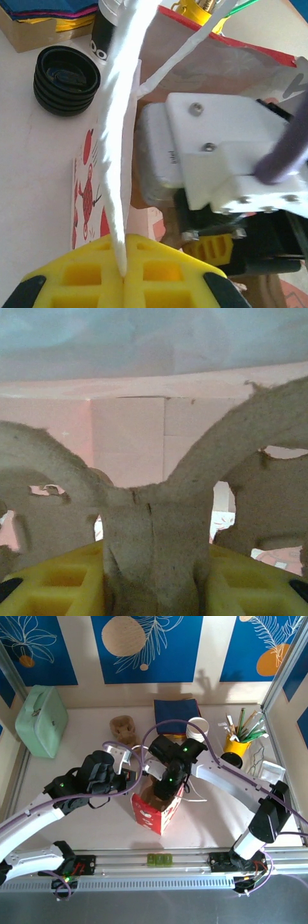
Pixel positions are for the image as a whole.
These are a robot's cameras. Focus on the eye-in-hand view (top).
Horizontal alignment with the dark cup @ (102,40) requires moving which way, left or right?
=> Left.
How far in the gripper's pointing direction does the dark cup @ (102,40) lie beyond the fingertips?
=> 37.8 cm more.
